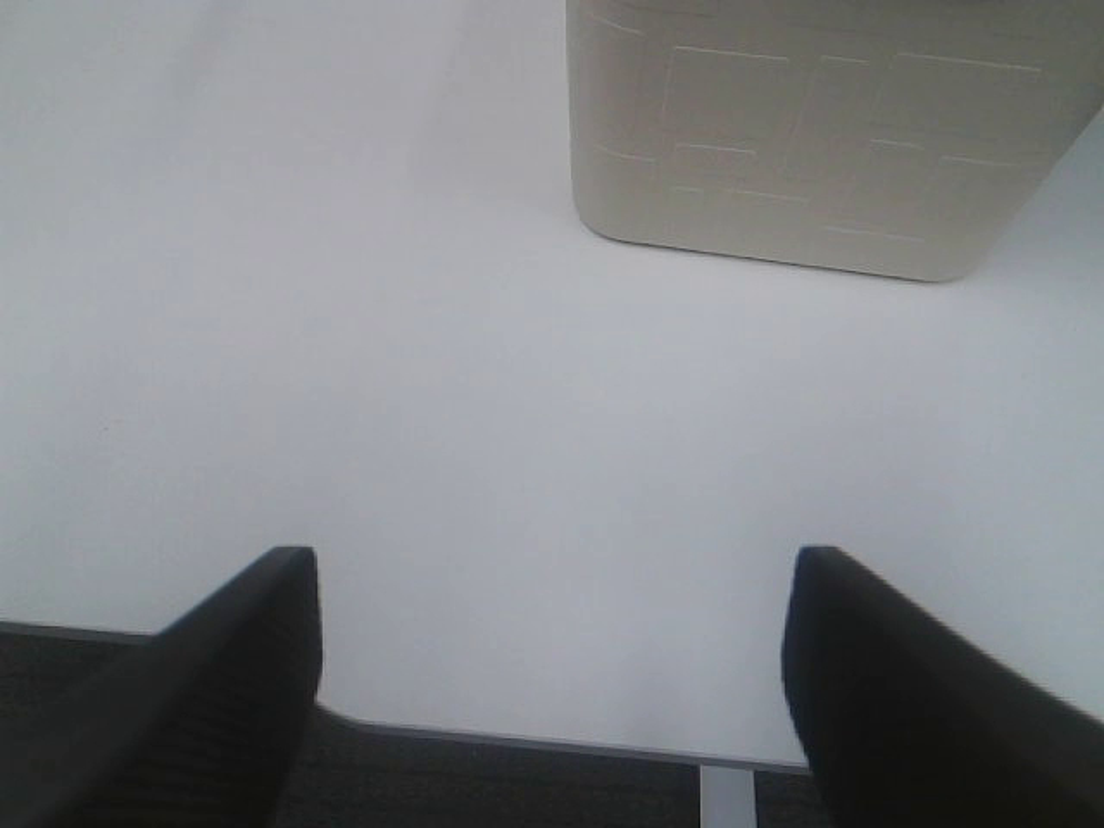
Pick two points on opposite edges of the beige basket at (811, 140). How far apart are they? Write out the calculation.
Real size: about 19.6 cm
Edge pixels: (571, 141), (1075, 141)
Size in pixels = 1075 - 571 = 504 px
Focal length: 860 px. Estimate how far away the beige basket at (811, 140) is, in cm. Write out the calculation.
Depth = focal length * real size / size in pixels = 860 * 19.6 / 504 = 33.4 cm
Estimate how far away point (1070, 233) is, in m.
0.436
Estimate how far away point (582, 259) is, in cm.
42.1
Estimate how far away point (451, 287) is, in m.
0.409
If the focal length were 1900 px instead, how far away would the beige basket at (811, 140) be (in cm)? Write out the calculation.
Depth = focal length * real size / size in pixels = 1900 * 19.6 / 504 = 73.9 cm
